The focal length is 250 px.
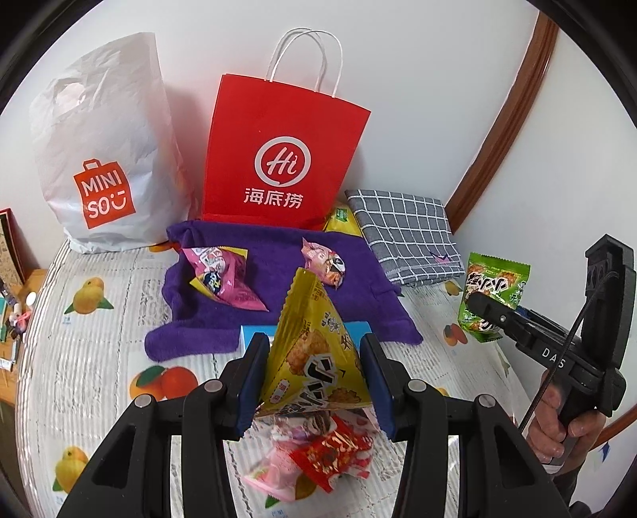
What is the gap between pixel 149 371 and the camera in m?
0.211

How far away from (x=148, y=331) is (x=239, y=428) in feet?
0.835

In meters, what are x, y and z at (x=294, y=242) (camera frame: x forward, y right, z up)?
(0.431, -0.037, 0.060)

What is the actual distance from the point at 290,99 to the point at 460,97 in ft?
1.461

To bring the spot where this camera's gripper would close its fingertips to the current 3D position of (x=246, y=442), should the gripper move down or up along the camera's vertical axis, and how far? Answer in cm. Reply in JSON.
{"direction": "down", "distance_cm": 13.3}

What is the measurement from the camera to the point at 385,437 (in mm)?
245

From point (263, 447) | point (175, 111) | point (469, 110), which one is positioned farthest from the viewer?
point (469, 110)

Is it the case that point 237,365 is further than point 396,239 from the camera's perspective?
No

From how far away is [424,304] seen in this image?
18.04 inches

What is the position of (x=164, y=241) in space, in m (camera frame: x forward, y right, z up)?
(0.348, -0.248, 0.058)

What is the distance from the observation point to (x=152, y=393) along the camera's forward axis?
196mm

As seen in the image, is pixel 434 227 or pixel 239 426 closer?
pixel 239 426

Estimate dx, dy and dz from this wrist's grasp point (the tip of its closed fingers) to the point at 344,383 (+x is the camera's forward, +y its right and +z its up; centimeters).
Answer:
(-3.7, 1.2, -0.9)

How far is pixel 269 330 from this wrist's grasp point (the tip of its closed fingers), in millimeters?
122

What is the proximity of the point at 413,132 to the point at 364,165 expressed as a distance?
0.478 feet

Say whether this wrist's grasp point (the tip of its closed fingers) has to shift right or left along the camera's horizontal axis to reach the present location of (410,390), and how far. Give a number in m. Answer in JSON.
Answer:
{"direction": "right", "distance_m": 0.031}

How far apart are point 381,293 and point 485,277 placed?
0.229 metres

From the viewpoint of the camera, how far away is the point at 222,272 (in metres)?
0.267

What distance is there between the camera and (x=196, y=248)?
10.69 inches

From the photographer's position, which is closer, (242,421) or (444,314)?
(242,421)

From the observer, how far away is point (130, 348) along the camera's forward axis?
0.715 ft

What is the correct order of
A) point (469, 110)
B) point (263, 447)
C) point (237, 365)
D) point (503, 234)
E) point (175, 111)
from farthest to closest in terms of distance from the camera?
1. point (503, 234)
2. point (469, 110)
3. point (175, 111)
4. point (263, 447)
5. point (237, 365)

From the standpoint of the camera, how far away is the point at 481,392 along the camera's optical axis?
13.05 inches

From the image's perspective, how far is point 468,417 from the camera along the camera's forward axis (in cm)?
5.7

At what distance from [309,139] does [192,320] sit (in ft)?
0.948

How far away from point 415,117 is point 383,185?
0.615 ft

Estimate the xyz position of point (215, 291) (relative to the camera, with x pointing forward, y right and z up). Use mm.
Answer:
(266, -114, -16)
